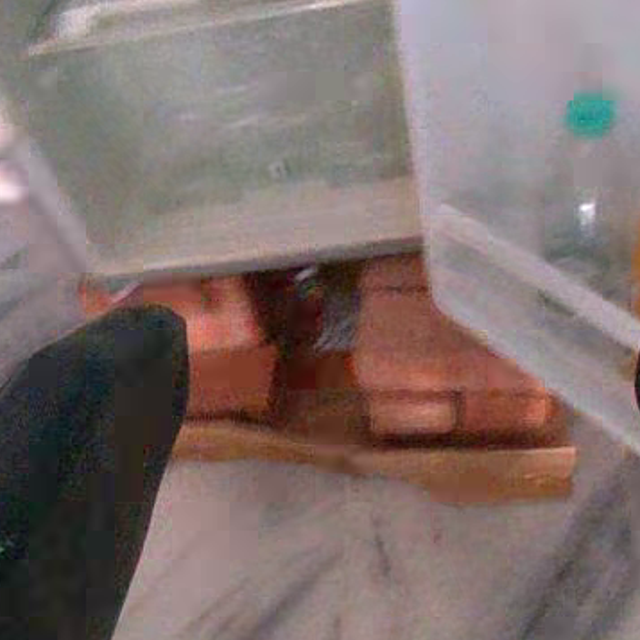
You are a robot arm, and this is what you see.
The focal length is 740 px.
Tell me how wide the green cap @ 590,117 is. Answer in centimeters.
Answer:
3.0 cm.
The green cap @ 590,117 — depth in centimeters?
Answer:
46.6 cm.
